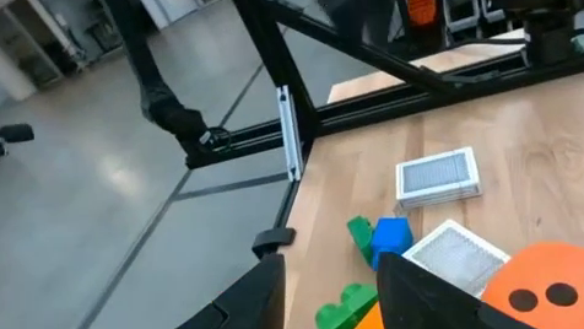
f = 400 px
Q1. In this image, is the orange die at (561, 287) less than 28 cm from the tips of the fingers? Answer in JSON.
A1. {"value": true}

